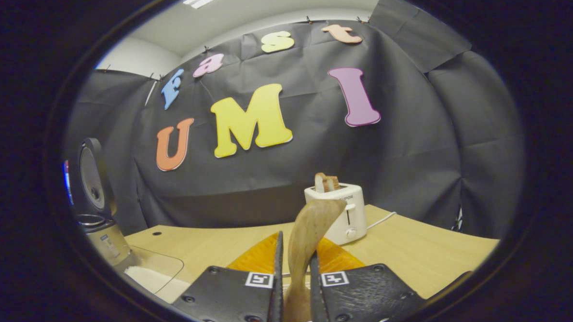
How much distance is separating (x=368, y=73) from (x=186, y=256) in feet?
3.55

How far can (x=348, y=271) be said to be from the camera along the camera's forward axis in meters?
0.06

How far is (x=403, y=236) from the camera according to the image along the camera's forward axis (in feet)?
0.89

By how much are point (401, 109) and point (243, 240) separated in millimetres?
858

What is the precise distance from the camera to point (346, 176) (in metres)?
0.57

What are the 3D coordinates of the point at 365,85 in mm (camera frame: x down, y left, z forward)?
(-379, -335, 554)

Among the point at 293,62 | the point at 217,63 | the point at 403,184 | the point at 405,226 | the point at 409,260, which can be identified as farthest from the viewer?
the point at 217,63

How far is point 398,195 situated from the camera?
521 mm

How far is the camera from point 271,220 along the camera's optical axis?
611mm

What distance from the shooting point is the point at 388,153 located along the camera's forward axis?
53.7 cm

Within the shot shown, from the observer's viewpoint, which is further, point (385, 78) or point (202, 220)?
point (202, 220)

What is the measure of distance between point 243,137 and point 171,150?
1.599 ft

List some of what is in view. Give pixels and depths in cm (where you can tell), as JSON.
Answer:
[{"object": "cooker", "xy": [96, 213]}, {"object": "wooden table", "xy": [417, 257]}, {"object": "spoon", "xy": [308, 233]}, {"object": "white toaster", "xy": [342, 219], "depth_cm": 31.7}]

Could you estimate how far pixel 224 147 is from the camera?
66.3 cm

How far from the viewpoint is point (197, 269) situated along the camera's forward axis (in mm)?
265

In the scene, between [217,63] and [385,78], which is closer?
[385,78]

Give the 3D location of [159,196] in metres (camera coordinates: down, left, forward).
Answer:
(0.223, 0.777, 0.712)

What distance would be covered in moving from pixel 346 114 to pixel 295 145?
24.2cm
